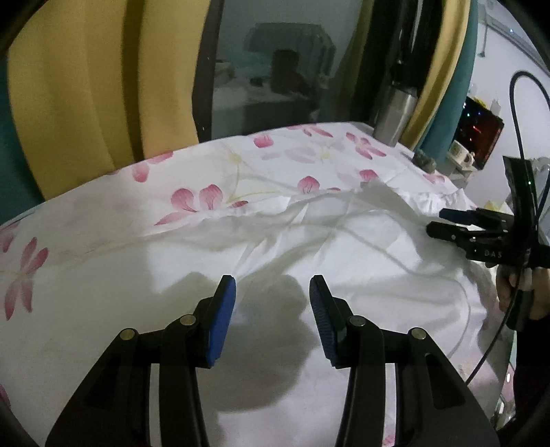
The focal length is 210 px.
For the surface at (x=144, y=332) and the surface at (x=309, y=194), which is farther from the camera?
Looks like the surface at (x=309, y=194).
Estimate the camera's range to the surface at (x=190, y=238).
Around 7.3 inches.
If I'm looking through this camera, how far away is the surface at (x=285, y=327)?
Estimated at 4.9 inches.
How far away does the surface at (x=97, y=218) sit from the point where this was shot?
7.0 inches.
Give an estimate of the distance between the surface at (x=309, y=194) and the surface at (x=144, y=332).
Roughly 8.9 inches in a straight line.
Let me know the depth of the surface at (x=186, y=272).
It's roughly 6.4 inches from the lens.
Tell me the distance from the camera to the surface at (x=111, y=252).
About 6.1 inches.
